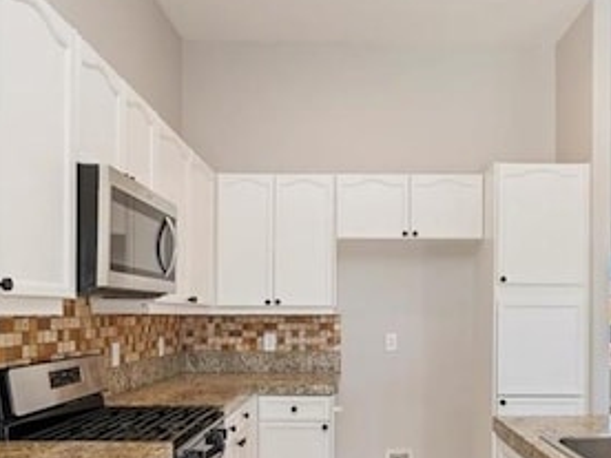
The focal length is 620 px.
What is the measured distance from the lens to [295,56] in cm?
436

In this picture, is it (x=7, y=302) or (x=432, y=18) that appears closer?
(x=7, y=302)

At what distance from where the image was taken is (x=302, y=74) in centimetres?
434

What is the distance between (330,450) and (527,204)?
1.81 m

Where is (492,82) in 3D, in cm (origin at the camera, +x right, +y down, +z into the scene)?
(128, -97, 422)

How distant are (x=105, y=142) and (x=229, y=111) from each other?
2.12 m

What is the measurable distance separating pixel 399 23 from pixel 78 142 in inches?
99.6

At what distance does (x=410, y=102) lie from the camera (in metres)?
4.26

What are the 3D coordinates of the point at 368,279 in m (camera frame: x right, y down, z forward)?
(0.44, 0.36, 4.16)

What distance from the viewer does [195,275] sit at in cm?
347

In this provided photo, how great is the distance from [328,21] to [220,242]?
1527mm

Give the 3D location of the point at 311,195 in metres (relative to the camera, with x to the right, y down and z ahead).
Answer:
(0.05, -0.18, 3.85)

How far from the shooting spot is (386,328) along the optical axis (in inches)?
162

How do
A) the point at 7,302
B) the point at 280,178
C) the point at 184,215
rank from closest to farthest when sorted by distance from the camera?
the point at 7,302, the point at 184,215, the point at 280,178

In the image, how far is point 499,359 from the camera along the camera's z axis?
3397 millimetres

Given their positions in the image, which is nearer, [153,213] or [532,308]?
[153,213]

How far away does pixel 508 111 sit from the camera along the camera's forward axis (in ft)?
13.7

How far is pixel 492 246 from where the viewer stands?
3.57m

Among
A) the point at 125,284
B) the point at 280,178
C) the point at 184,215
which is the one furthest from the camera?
the point at 280,178

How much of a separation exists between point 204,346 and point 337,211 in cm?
126

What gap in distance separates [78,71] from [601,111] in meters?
2.79

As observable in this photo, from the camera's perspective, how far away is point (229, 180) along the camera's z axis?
12.8 ft

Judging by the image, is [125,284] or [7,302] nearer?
[7,302]
